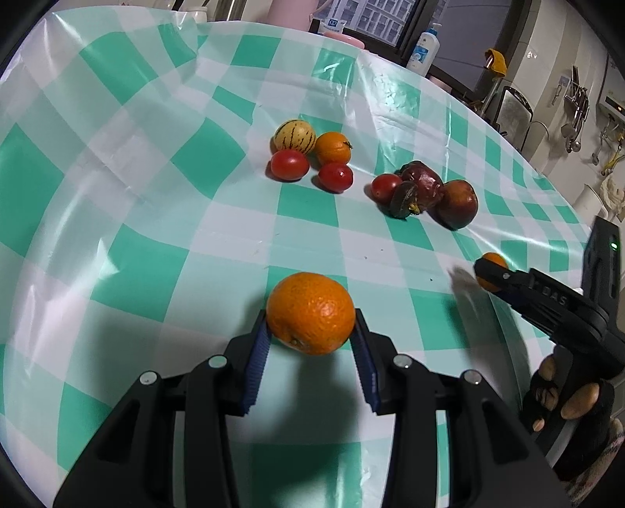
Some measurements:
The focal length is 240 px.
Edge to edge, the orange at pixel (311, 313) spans 4.0 cm.
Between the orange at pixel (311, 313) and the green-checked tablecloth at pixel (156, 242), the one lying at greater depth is the green-checked tablecloth.
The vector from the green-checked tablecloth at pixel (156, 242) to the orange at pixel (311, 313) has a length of 12.2 cm.
